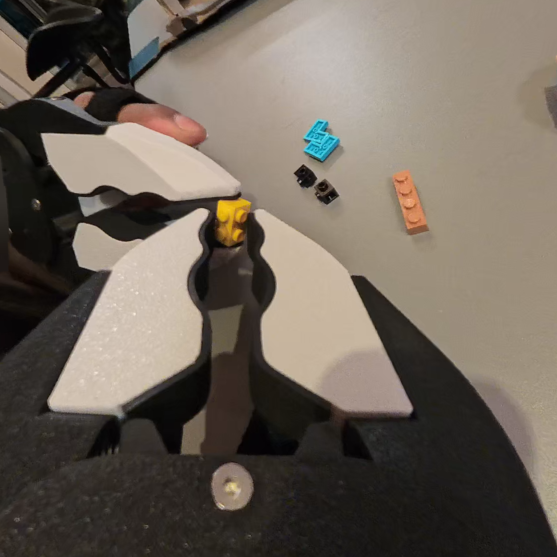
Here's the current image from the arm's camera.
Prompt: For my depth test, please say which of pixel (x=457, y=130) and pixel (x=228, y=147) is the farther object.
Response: pixel (x=228, y=147)

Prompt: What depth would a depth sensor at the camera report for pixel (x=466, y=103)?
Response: 18.3 cm

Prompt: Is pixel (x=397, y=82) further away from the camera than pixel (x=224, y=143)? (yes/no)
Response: no

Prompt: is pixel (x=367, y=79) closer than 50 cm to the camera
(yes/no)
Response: yes

